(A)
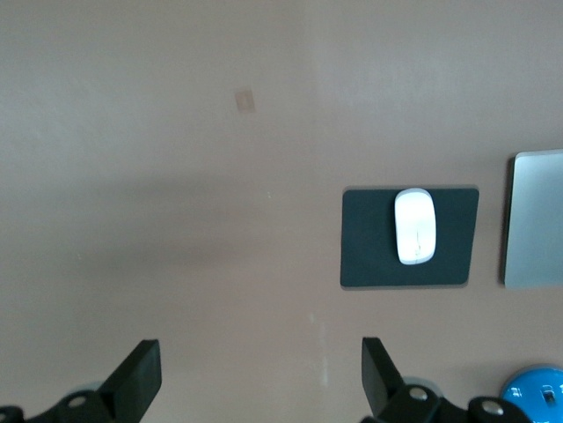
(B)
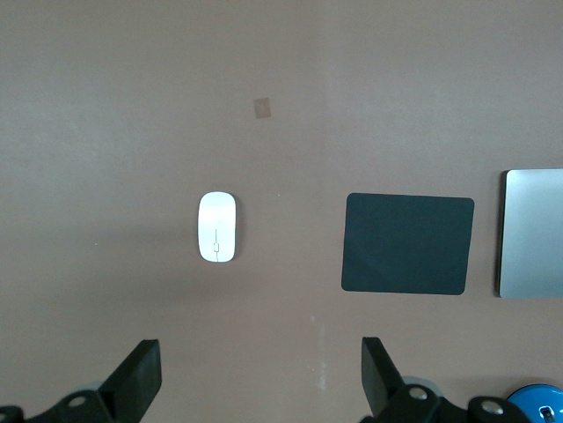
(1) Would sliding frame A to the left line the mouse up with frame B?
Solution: yes
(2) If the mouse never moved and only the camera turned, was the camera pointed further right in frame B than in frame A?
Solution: yes
